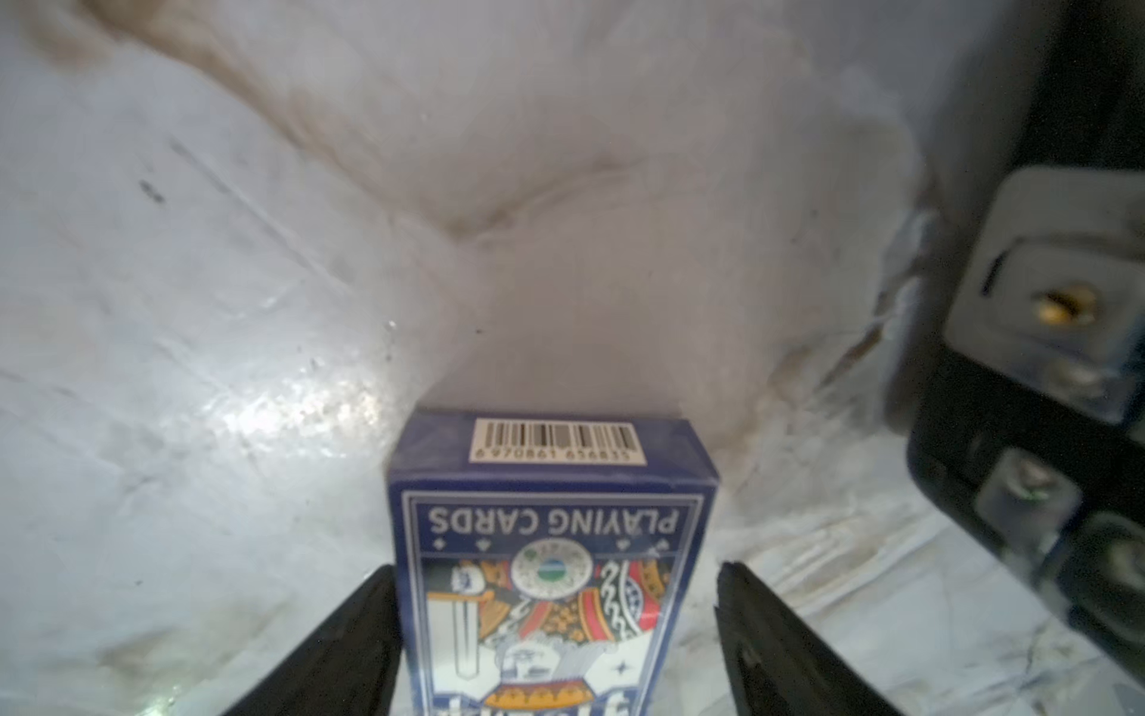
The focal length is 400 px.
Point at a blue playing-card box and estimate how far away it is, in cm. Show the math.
Pixel: (550, 515)
Opposite edges: (396, 563), (694, 563)
Apparent span = 694 - 396 = 298 px
Physical span: about 5.4 cm
Distance = focal length * physical span / apparent span = 400 * 5.4 / 298 = 7.2 cm
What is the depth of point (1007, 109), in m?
0.068
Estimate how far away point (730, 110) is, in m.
0.064
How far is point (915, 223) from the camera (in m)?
0.075
